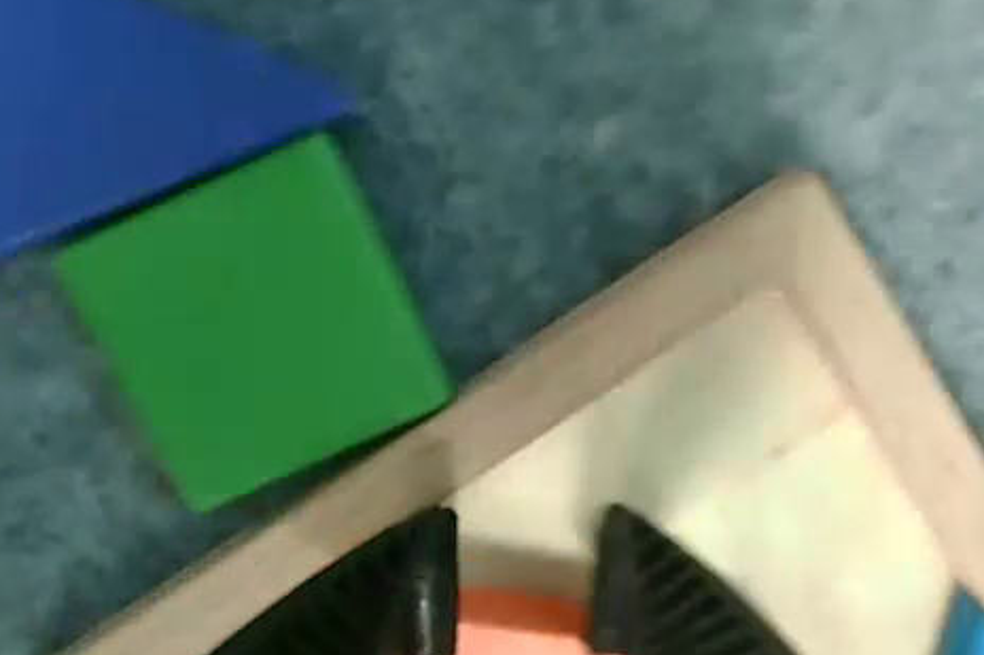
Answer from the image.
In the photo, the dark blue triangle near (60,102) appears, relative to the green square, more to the left.
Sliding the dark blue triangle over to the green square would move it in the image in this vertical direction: down.
